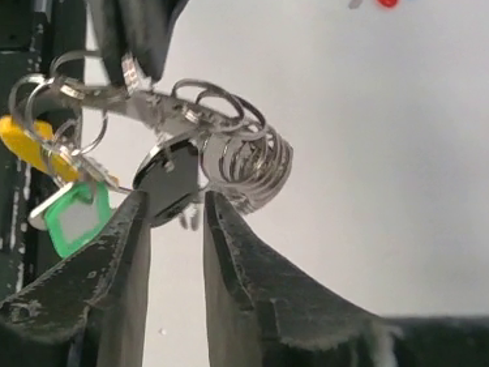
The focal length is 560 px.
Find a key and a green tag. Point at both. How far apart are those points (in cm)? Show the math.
Key: pixel (166, 176), depth ≈ 16.2 cm
Green tag: pixel (76, 222), depth ≈ 17.6 cm
Gap in the image plane ≈ 3.2 cm
Depth gap = 17.6 − 16.2 = 1.4 cm
Distance = √(gap in the image plane² + depth gap²) = √(3.2² + 1.4²) = 3.5 cm
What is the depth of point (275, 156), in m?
0.17
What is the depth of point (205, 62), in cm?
51.2
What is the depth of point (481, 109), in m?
0.49
